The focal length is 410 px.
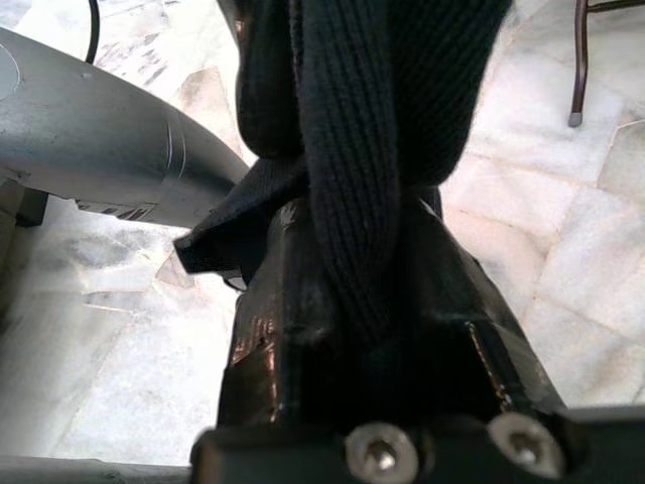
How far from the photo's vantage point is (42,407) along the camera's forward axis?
32.69 inches

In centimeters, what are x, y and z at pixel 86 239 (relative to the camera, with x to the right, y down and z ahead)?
(-56.6, 1.0, 97.6)

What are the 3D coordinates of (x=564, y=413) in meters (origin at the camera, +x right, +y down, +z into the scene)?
(0.038, 0.028, 0.064)

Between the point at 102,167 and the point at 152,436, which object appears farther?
the point at 152,436

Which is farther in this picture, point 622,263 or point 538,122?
point 538,122

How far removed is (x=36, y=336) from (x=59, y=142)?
0.87 m

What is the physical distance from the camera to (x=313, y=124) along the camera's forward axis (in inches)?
2.30

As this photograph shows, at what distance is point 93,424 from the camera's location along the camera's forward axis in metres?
0.81

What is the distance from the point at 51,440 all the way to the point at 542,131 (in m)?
1.22

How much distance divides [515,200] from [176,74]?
0.92 metres

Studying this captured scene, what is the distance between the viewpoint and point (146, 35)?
120.2 cm

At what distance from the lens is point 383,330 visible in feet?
0.21

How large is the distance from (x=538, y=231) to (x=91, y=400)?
0.97 m

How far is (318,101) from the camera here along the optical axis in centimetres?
5.8

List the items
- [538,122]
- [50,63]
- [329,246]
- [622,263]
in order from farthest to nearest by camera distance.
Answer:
[538,122]
[622,263]
[50,63]
[329,246]

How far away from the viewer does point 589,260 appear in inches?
31.05

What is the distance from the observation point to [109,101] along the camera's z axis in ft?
0.79

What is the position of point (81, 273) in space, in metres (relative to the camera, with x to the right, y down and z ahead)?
(-0.556, 0.089, 0.938)

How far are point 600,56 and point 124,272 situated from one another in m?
1.24

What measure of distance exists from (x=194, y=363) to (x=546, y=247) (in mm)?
744

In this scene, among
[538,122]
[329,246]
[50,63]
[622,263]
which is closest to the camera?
[329,246]

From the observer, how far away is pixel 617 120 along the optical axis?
2.980 ft

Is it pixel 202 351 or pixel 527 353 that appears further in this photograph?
pixel 202 351
